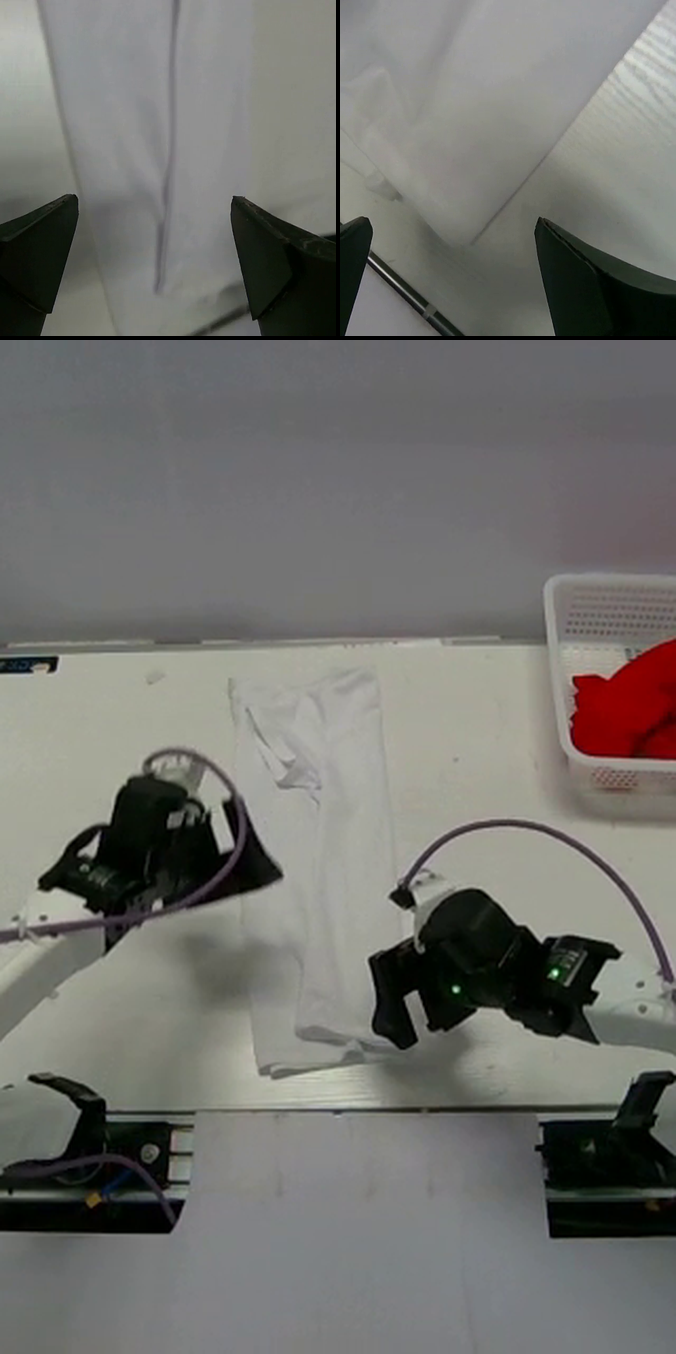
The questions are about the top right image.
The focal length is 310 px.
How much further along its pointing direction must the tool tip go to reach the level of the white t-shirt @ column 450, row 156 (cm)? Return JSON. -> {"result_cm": 5.7}
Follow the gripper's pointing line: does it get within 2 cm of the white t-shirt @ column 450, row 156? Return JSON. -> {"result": true}
